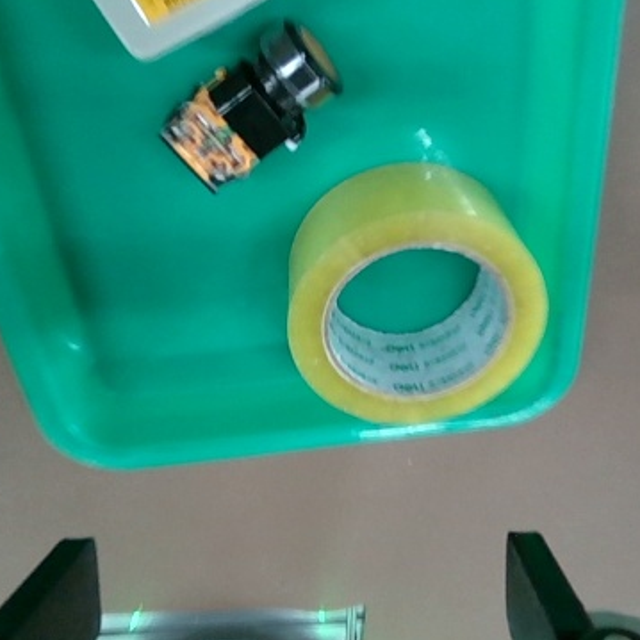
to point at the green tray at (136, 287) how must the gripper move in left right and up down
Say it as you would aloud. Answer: four inches left, two inches up
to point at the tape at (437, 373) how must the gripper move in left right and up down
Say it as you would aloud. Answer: two inches right, zero inches up
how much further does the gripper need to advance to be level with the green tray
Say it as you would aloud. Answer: six inches
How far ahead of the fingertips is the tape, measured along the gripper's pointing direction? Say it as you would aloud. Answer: six inches
